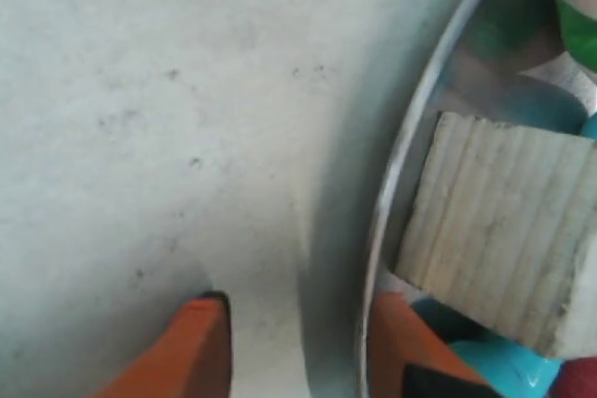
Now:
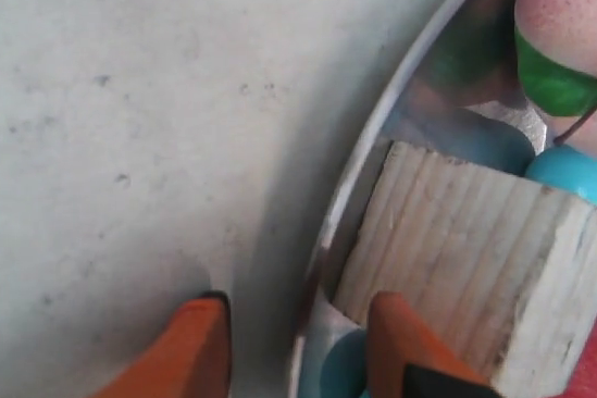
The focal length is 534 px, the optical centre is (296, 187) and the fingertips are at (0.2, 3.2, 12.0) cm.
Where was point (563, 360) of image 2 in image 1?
out of view
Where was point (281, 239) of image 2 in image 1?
[339, 213]
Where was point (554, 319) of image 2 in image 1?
out of view
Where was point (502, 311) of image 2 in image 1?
[562, 266]
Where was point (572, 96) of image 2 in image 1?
out of view
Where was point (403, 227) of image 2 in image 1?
[458, 194]
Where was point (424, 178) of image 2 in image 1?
[475, 145]
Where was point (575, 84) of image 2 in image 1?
out of view
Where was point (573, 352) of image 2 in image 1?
out of view
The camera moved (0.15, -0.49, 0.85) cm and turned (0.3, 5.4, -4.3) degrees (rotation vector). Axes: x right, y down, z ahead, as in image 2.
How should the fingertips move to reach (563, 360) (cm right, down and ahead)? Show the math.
Match in image 1: out of view, so can't triangulate
Estimated depth ≈ 13.9 cm
Right of the camera = (x − centre x) × depth / focal length = (563 − 296) × 13.9 / 534 = 7.0 cm
Down from the camera = (y − centre y) × depth / focal length = (360 − 187) × 13.9 / 534 = 4.5 cm
From the fingertips = (right, down, depth) − fingertips = (7.0, 4.5, 13.9) − (0.2, 3.2, 12.0) = (6.8, 1.3, 1.9) cm
Between the fingers? no
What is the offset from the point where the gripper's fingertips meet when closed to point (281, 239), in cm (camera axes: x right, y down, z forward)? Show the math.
Match in image 1: (339, 213)
Lens distortion: small
Corrected for the turn = (339, 213) rotated by (-0.3, -5.4, 4.3) degrees = (286, 217)
Shift in y = 217 − 239 = -22 px
Pixels from centre = 217 − 187 = 30 px
Depth = (focal length × move down − pixels from centre × move ahead) / shift = (534 × (-0.49) − 30 × 0.85) / (-22) = (-261.66 − 25.5) / (-22) = -287.16 / (-22) = 13.1 cm
Right of the camera = (x − centre x) × depth / focal length = (281 − 296) × 13.1 / 534 = -0.4 cm
Down from the camera = (y − centre y) × depth / focal length = (239 − 187) × 13.1 / 534 = 1.3 cm
From the fingertips = (right, down, depth) − fingertips = (-0.4, 1.3, 13.1) − (0.2, 3.2, 12.0) = (-0.6, -1.9, 1.1) cm
Between the fingers? no
